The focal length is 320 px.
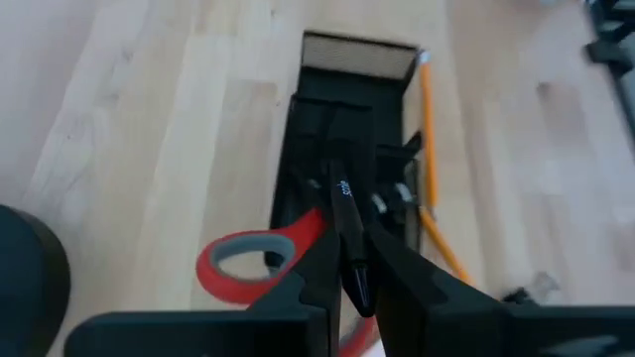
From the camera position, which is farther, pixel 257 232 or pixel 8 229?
pixel 8 229

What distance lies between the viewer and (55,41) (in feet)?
0.988

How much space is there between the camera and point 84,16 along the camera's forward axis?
31.5 cm

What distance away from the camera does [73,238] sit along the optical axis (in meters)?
0.242

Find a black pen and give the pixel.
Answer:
(342, 199)

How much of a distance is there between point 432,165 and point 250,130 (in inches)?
6.67

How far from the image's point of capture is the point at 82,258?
23.8 centimetres

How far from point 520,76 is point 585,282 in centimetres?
21.4

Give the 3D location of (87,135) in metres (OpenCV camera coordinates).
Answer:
(-0.199, -0.040, 0.272)

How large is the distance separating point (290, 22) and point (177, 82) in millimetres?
134

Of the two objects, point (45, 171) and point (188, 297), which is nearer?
point (188, 297)

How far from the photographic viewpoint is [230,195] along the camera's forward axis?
0.267 metres

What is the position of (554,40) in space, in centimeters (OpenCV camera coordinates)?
(27.5, -16.6, 37.3)

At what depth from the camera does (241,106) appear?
0.298 metres

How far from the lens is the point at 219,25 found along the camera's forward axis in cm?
32.9

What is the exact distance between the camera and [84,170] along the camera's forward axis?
0.858ft

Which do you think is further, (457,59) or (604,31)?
(604,31)

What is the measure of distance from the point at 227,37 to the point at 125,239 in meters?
0.215
